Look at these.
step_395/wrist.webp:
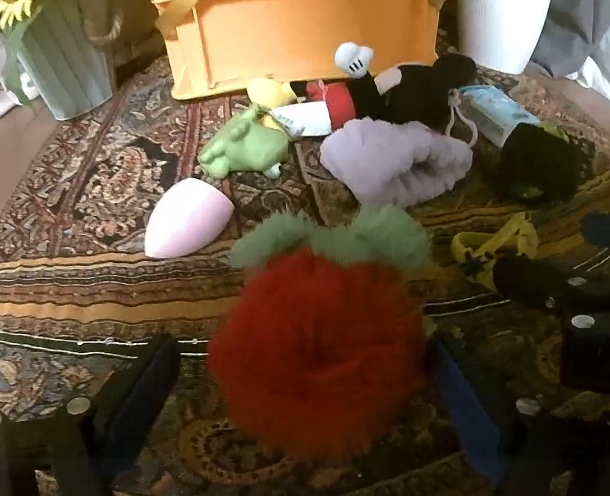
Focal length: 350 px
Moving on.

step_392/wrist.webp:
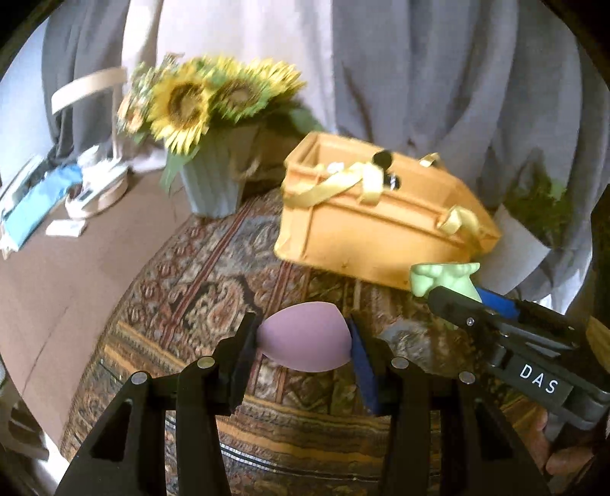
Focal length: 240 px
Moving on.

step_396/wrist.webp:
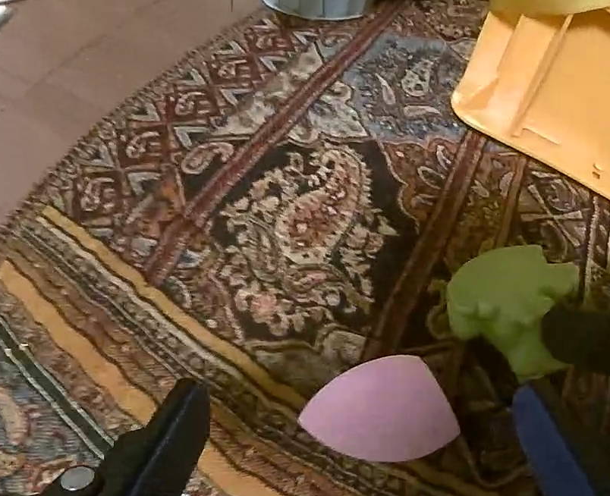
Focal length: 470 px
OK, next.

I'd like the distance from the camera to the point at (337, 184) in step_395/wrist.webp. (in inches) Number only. 8.8
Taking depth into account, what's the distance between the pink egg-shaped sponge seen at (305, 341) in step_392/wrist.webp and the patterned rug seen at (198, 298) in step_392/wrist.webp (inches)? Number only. 8.1
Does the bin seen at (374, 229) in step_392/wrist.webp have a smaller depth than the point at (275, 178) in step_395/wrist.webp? Nope.
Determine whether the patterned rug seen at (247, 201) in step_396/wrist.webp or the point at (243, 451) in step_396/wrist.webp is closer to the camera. point at (243, 451) in step_396/wrist.webp
